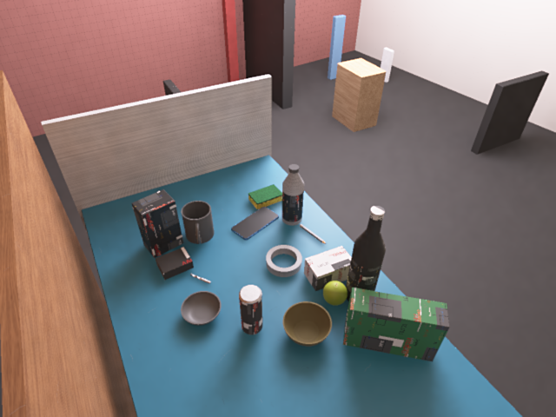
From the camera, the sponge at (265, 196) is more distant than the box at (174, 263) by 23.1 centimeters.
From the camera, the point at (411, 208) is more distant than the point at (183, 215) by 132.3 centimeters.
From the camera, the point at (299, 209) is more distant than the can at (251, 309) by 33.9 centimeters.
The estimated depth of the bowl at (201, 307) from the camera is 103.8 centimeters.
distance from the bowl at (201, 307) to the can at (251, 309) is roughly 18.9 centimeters
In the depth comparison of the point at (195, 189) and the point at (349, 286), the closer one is the point at (349, 286).
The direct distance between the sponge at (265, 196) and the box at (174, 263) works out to 39.1 centimeters.
